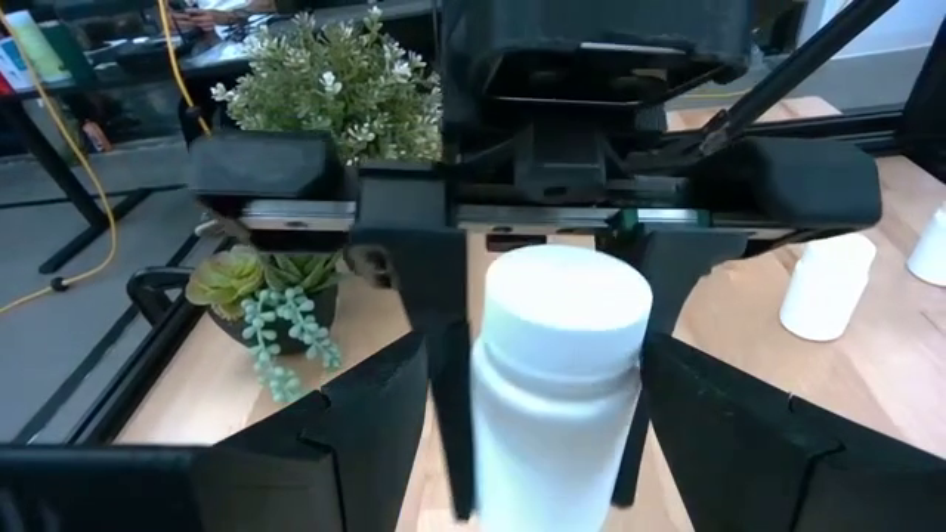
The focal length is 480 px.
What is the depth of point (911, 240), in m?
0.401
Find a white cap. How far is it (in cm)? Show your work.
Position in the image: (569, 297)
Endpoints: (486, 305), (646, 323)
Size in the image = sqrt((646 - 486)^2 + (323 - 305)^2) = 161 px
Actual size ≈ 3.3 cm
Distance = focal length * actual size / size in the image = 480 * 3.3 / 161 = 9.8 cm
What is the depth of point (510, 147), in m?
0.128
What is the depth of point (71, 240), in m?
2.425
